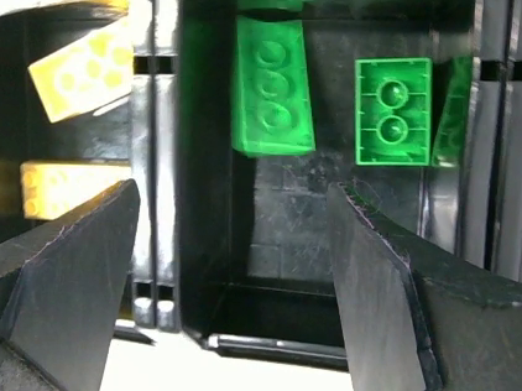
[request] For a person standing where the camera is and facing the same way, which hand, left or right, is nearer to the small green brick at column 450, row 136?
[reply] right
[request] Would the green lego at column 392, row 87 survive a crop that discards the left half of the image?
[reply] yes
